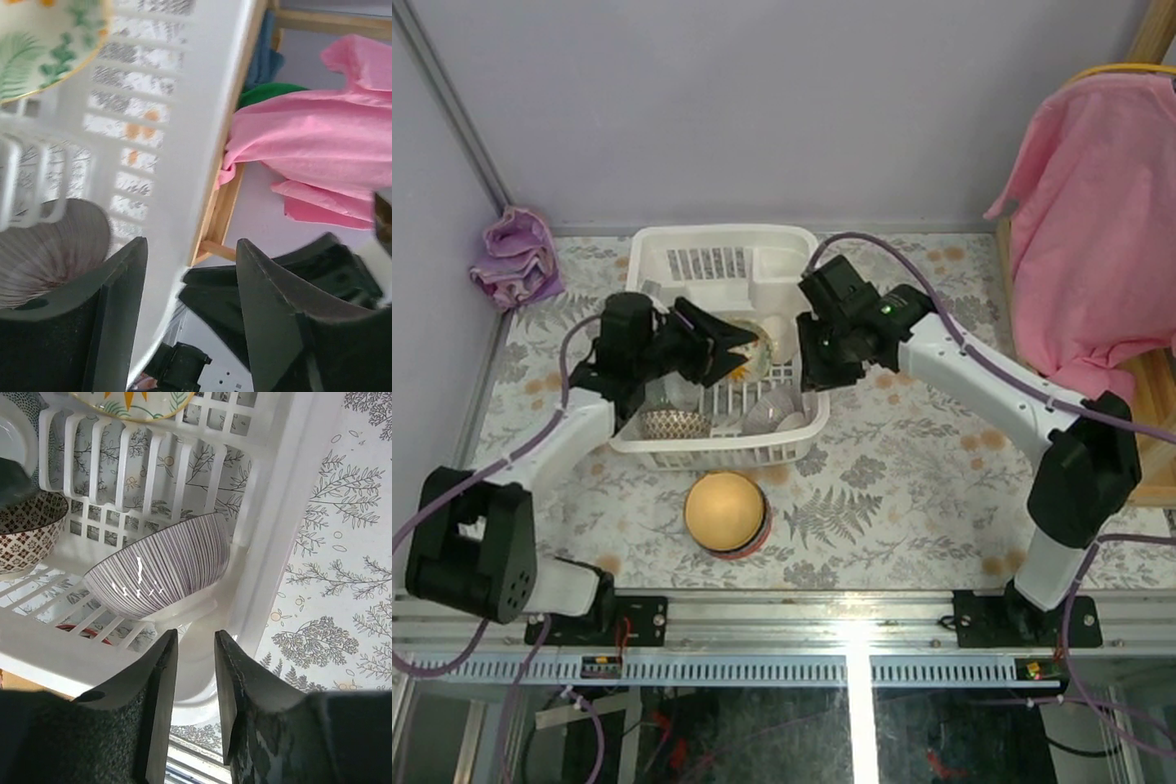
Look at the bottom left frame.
TCP to the red-brown patterned bowl at (11, 543) along tool axis ... 4.5 inches
required lateral move for the red-brown patterned bowl at (11, 543) ... left
